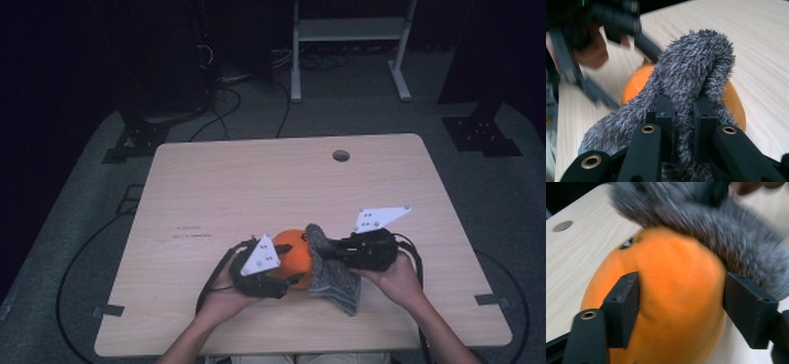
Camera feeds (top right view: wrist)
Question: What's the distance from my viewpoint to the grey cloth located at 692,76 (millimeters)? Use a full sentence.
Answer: The range from the camera to the grey cloth located at 692,76 is 86 millimeters.

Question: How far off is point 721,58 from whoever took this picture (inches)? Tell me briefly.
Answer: The distance between the lens and point 721,58 is 3.6 inches.

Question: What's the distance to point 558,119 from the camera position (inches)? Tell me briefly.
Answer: The z-distance from the camera to point 558,119 is 10.0 inches.

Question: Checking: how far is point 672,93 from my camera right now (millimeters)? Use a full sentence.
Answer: The estimated depth of point 672,93 from the camera is 88 millimeters.

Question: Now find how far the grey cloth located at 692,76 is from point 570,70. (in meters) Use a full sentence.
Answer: The estimated distance from the grey cloth located at 692,76 to point 570,70 is 0.104 meters.

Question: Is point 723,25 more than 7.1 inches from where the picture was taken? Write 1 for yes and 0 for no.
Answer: 1

